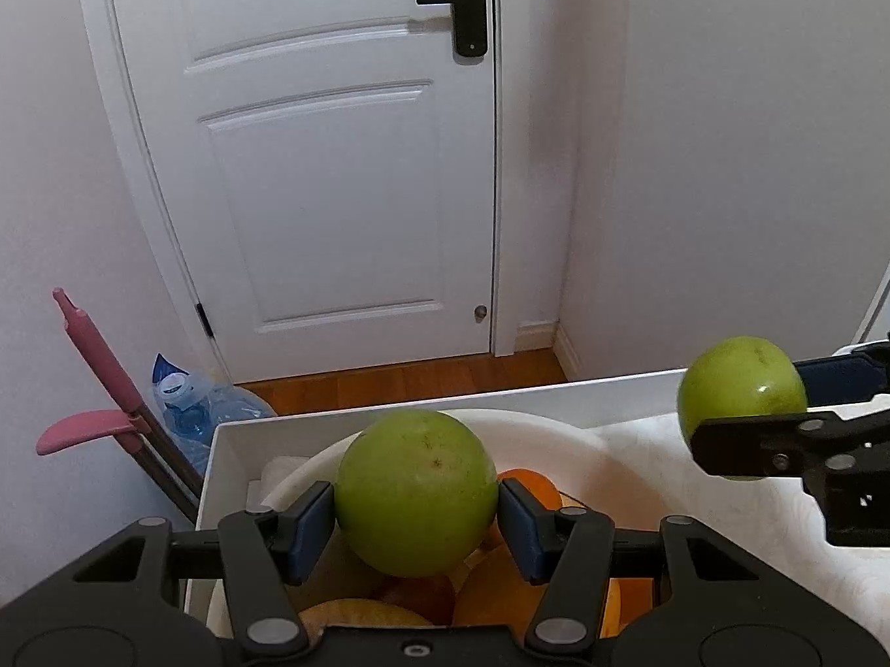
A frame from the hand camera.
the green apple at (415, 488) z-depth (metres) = 0.126
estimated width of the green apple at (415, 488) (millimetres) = 49
